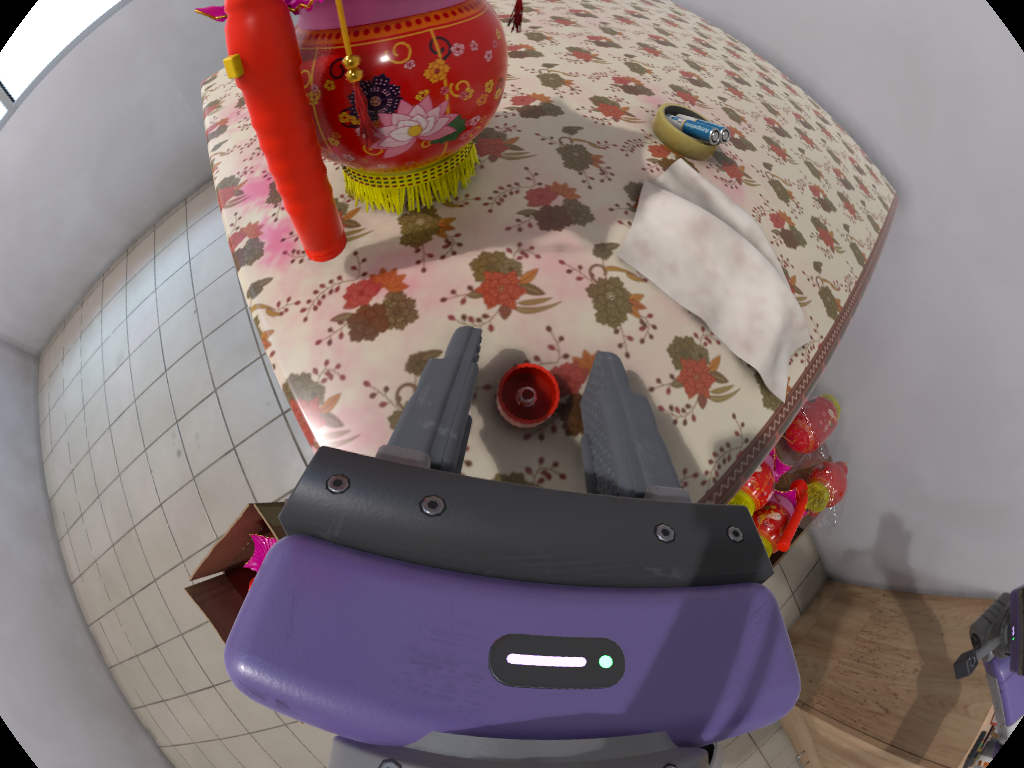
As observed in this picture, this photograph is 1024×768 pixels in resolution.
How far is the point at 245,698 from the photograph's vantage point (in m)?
0.623

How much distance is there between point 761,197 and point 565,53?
233mm

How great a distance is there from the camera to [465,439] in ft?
0.405

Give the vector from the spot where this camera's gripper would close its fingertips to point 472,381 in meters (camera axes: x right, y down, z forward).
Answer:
(-0.021, 0.006, -0.040)

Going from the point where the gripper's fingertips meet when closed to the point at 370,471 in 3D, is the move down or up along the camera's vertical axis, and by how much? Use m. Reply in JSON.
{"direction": "down", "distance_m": 0.023}

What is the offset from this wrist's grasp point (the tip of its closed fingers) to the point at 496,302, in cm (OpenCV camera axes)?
(-1.7, -3.3, 2.4)

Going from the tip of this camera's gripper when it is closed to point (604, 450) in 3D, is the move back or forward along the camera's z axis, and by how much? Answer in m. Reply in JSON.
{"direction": "back", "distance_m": 0.040}

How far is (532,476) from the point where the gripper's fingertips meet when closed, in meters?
0.047

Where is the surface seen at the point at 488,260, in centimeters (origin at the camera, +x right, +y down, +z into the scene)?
(-1.2, -6.4, 18.3)

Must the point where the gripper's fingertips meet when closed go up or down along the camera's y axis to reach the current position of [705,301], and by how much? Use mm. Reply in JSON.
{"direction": "up", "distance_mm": 40}

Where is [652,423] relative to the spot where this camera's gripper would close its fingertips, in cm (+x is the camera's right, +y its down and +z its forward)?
(3.5, 1.9, -4.5)

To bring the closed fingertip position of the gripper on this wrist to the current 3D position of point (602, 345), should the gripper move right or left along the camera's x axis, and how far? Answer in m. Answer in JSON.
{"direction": "right", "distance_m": 0.035}

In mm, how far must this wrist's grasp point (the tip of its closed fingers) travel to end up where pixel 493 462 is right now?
45

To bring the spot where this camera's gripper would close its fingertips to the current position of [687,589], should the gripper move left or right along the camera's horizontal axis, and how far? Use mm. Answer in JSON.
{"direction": "right", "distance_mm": 22}

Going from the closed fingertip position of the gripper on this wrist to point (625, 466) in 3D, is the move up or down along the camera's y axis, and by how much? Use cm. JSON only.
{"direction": "down", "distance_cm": 2.8}

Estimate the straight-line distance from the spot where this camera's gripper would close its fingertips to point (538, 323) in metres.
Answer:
0.033

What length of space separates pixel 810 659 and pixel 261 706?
5.596 ft

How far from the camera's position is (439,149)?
0.140 meters

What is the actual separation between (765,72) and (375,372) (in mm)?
705

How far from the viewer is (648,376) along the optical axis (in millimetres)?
175
